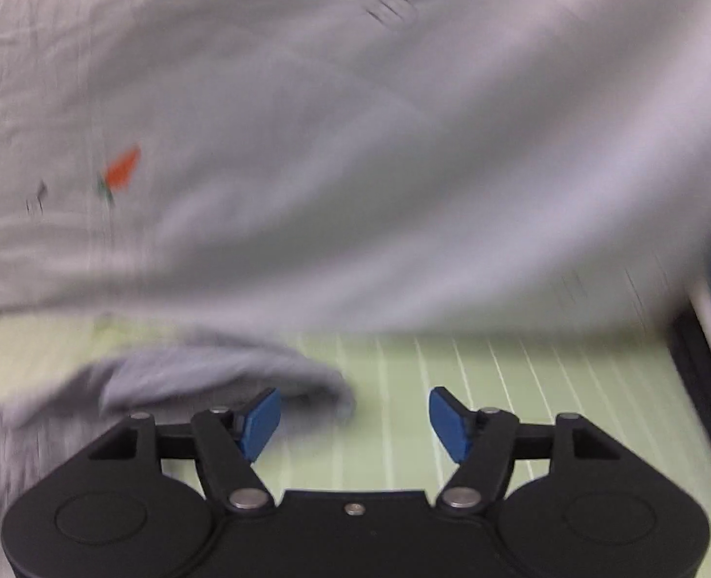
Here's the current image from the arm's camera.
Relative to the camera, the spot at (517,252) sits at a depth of 29.8 cm.
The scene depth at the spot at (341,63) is 23.8 cm.
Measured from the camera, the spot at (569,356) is 34.2 cm away.
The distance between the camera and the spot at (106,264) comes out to 34.5 cm.
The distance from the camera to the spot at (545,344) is 35.9 cm.
